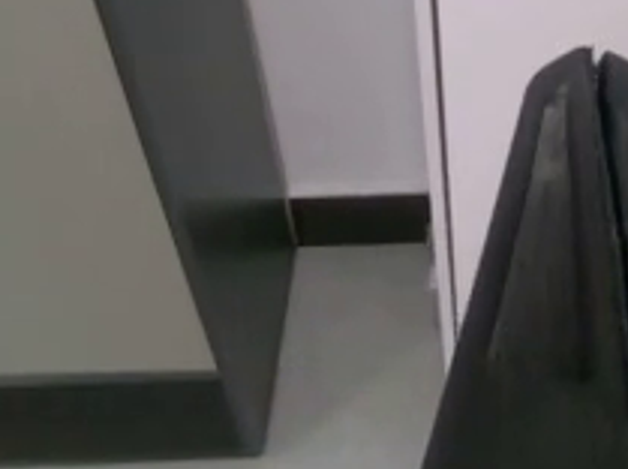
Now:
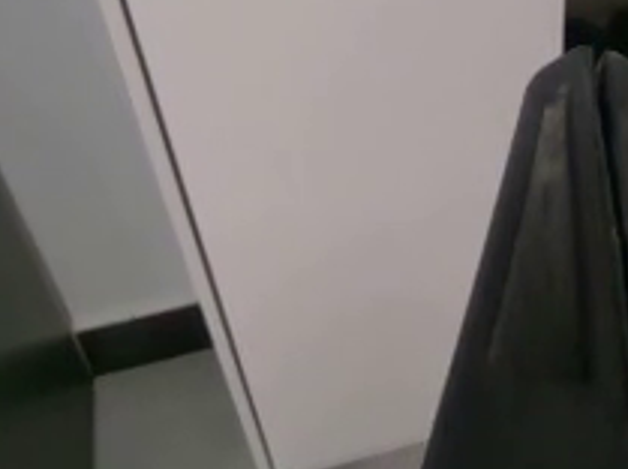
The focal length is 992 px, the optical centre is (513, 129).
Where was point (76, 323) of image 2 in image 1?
[292, 189]
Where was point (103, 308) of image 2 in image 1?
[315, 178]
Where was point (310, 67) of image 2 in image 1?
out of view
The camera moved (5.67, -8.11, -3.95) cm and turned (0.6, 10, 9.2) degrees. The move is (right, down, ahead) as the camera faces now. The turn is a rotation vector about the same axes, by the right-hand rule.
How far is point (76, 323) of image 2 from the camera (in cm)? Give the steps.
Match in image 1: (292, 189)
Lens distortion: small
Without the rotation = (292, 189) rotated by (-0.6, -10, -9.2) degrees = (116, 254)
Shift in y = 254 − 323 = -69 px
Pixels from centre = 254 − 129 = 125 px
Depth = (focal length × move down − pixels from centre × move ahead) ÷ shift = (992 × (-8.11) − 125 × (-3.95)) ÷ (-69) = (-8045.12 − (-493.75)) ÷ (-69) = -7551.37 ÷ (-69) = 109.4 cm
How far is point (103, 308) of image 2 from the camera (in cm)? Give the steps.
Match in image 1: (315, 178)
Lens distortion: small
Without the rotation = (315, 178) rotated by (-0.6, -10, -9.2) degrees = (139, 238)
Shift in y = 238 − 308 = -70 px
Pixels from centre = 238 − 129 = 109 px
Depth = (focal length × move down − pixels from centre × move ahead) ÷ shift = (992 × (-8.11) − 109 × (-3.95)) ÷ (-70) = (-8045.12 − (-430.55)) ÷ (-70) = -7614.57 ÷ (-70) = 108.8 cm
